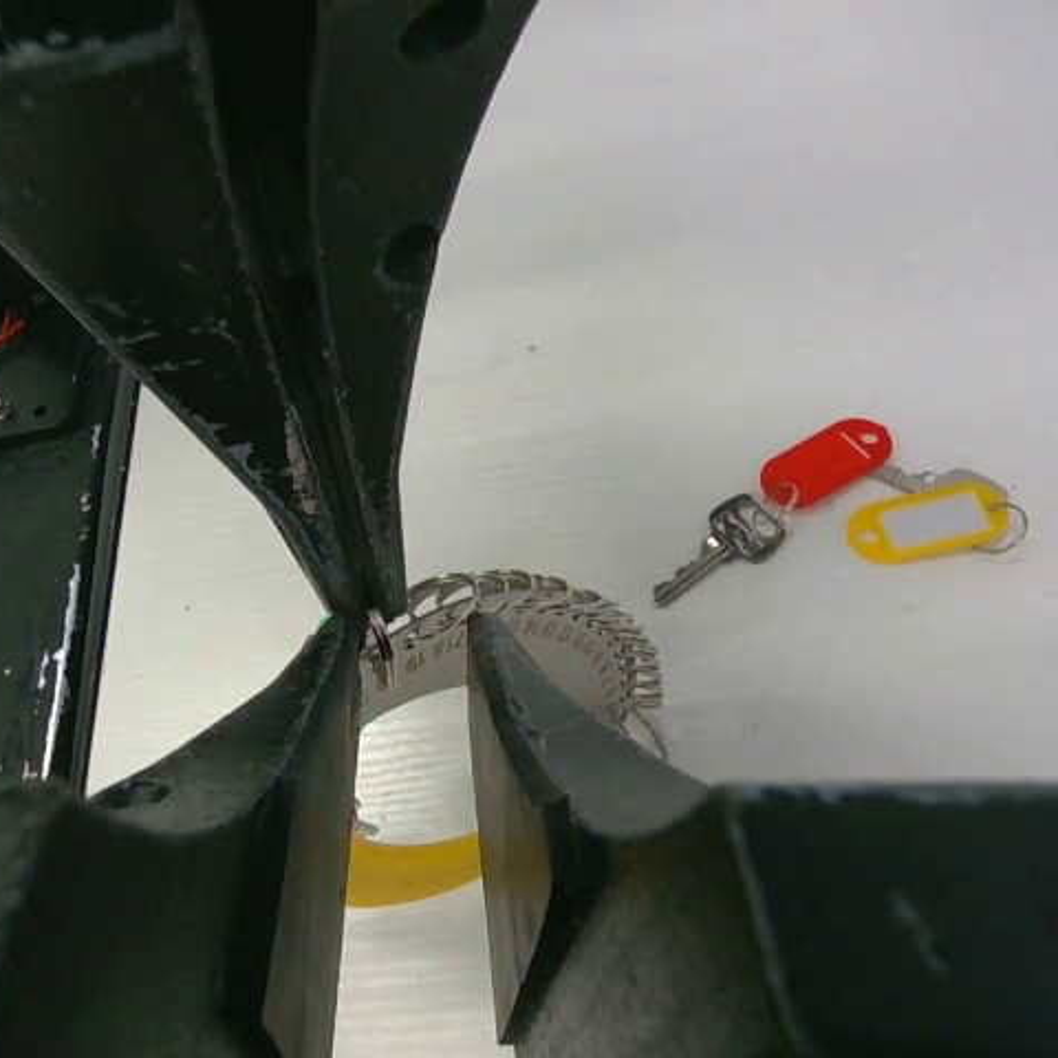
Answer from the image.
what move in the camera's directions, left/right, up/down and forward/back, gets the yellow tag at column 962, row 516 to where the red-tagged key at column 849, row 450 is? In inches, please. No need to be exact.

left by 1 in / up by 1 in / forward by 1 in

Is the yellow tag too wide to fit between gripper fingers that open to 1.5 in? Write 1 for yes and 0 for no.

0

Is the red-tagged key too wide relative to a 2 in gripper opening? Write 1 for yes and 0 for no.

0

